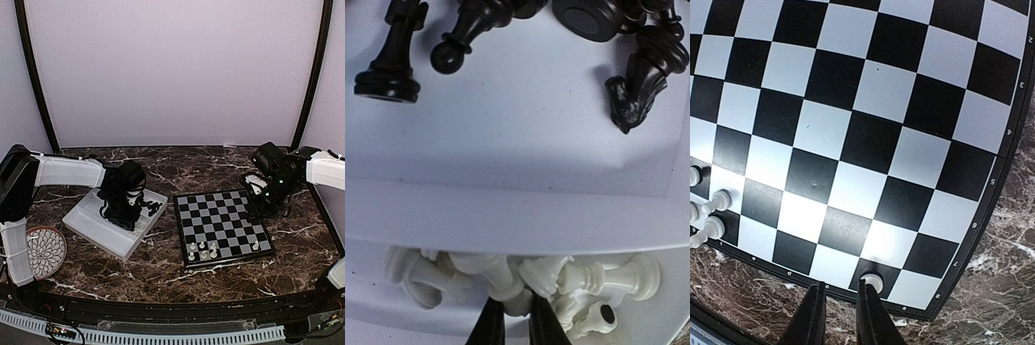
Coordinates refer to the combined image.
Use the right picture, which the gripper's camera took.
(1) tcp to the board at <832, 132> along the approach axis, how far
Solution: around 91 millimeters
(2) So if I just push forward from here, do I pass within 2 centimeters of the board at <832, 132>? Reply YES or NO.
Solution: NO
